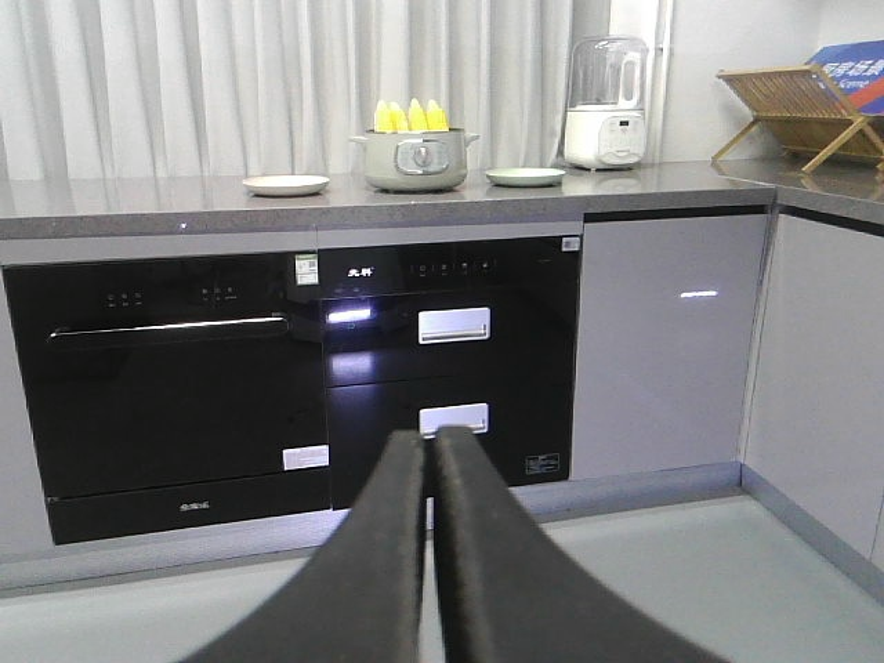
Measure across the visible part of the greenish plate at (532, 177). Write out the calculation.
True span ≈ 19.3 cm
Endpoints: (486, 177), (562, 177)
Apparent span = 562 - 486 = 76 px
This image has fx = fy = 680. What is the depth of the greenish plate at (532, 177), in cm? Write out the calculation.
Distance from the camera = focal length · true span / apparent span = 680 · 19.3 / 76 = 172.7 cm
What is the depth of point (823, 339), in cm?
147.3
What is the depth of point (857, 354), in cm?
139.0
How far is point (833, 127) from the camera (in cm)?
182.8
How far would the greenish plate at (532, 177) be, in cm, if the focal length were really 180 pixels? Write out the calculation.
Distance from the camera = focal length · true span / apparent span = 180 · 19.3 / 76 = 45.7 cm
